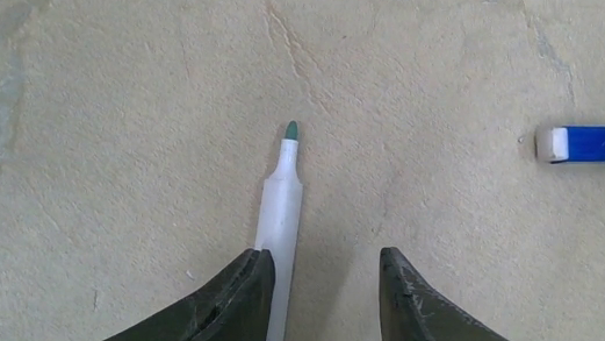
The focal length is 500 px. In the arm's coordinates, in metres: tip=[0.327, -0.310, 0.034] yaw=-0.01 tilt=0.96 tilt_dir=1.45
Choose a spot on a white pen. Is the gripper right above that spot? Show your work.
White pen: at (276, 232)
Spot straight below the gripper: (319, 254)
Gap right in the image ≈ -0.014 m
Gap up in the image ≈ 0.007 m
Image right, in the arm's axes = (cos(yaw), sin(yaw)) = (cos(-0.01), sin(-0.01)) = (1.000, -0.010)
Image up, in the arm's axes = (-sin(yaw), cos(yaw)) = (0.010, 1.000)
Move = gap right × image right + gap up × image up = -0.014 × (1.000, -0.010) + 0.007 × (0.010, 1.000) = (-0.014, 0.007) m
Target = tip + move = (0.327, -0.310) + (-0.014, 0.007) = (0.313, -0.303) m
Distance to move = √((-0.014)² + 0.007²) = 0.016 m
Lined up (within 0.02 m)? 0.016 < 0.02, so yes
